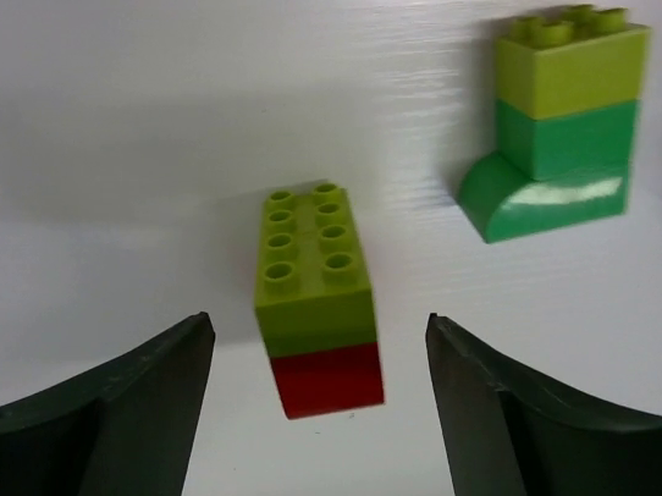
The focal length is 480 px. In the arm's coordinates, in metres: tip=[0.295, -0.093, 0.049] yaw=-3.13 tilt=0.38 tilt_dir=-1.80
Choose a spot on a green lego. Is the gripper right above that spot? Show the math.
Green lego: pixel (314, 293)
Spot straight below the gripper: (317, 323)
Error right in the image ≈ -0.001 m
Error up in the image ≈ 0.022 m
Image right, in the arm's axes = (cos(yaw), sin(yaw)) = (cos(-3.13), sin(-3.13)) = (-1.000, -0.012)
Image up, in the arm's axes = (-sin(yaw), cos(yaw)) = (0.012, -1.000)
Move = error right · image right + error up · image up = -0.001 · (-1.000, -0.012) + 0.022 · (0.012, -1.000) = (0.001, -0.022) m
Target = tip + move = (0.295, -0.093) + (0.001, -0.022) = (0.296, -0.115) m
Length of the move = √(0.001² + (-0.022)²) = 0.022 m
Lined up (within 0.02 m)? 0.022 ≥ 0.02, so no
